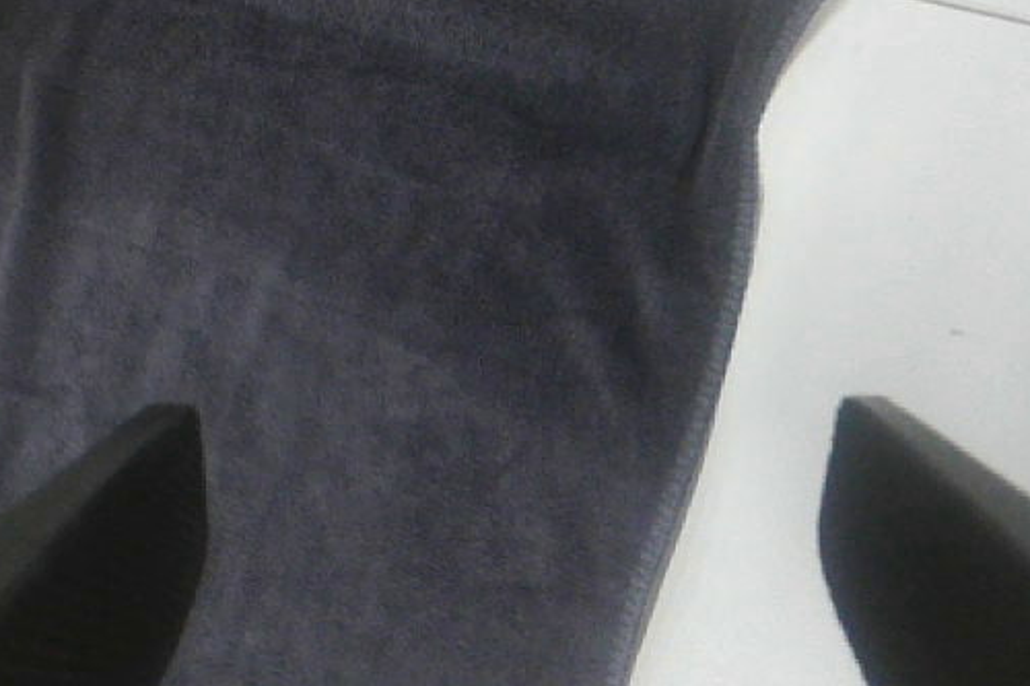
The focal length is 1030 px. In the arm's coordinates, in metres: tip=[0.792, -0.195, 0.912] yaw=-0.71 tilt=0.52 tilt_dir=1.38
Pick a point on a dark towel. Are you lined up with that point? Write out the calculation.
Dark towel: at (287, 145)
Going straight down, the gripper lands at: (666, 365)
Offset right in the image ≈ -0.125 m
Offset up in the image ≈ 0.069 m
Image right, in the arm's axes = (cos(yaw), sin(yaw)) = (cos(-0.71), sin(-0.71)) = (0.758, -0.652)
Image up, in the arm's axes = (-sin(yaw), cos(yaw)) = (0.652, 0.758)
Move = offset right × image right + offset up × image up = -0.125 × (0.758, -0.652) + 0.069 × (0.652, 0.758) = (-0.050, 0.134) m
New position = tip + move = (0.792, -0.195) + (-0.050, 0.134) = (0.742, -0.061) m
Distance to move = √((-0.050)² + 0.134²) = 0.143 m
Lined up (within 0.02 m)? 0.143 ≥ 0.02, so no
